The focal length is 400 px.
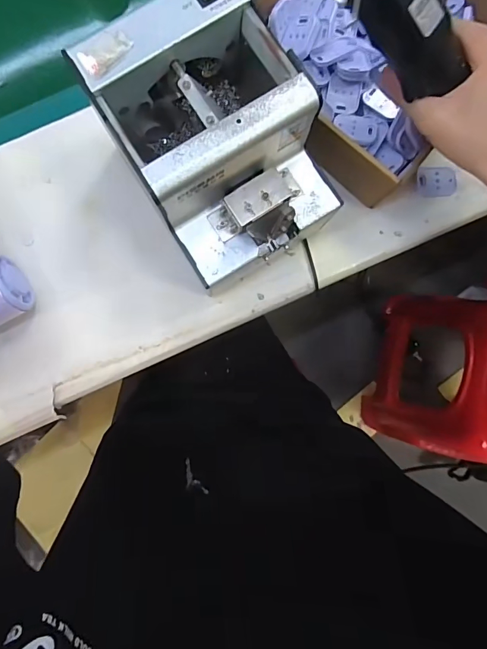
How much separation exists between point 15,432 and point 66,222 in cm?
20.7

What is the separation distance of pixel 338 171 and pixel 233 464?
325mm

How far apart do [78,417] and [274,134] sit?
1.03m

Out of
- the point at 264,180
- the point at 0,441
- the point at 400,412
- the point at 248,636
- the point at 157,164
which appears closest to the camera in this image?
the point at 157,164

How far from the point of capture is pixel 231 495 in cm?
44.8

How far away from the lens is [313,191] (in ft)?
1.00

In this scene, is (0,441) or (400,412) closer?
(0,441)

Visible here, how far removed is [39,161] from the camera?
1.229 feet

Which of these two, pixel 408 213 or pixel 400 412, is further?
pixel 400 412

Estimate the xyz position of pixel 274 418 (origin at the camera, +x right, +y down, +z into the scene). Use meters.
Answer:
(0.032, 0.101, 0.460)

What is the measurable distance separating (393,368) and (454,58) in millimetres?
842

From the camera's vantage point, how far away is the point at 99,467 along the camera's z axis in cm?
42.7

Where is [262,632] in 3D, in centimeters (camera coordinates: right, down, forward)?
(1.5, 28.7, 41.1)

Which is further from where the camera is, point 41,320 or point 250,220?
point 41,320

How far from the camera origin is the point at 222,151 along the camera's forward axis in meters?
0.24

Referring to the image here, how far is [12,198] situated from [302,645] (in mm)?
502

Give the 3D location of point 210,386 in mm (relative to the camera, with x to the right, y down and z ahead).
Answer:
(-40, 70, 477)

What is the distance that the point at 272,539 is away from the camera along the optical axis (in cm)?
43.6

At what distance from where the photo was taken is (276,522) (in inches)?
17.29

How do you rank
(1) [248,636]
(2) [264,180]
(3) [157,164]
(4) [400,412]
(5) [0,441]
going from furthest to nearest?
(4) [400,412], (1) [248,636], (5) [0,441], (2) [264,180], (3) [157,164]

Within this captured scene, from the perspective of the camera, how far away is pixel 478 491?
3.420ft

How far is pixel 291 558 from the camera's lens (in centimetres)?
42.9

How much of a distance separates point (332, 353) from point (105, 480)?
81.2 centimetres
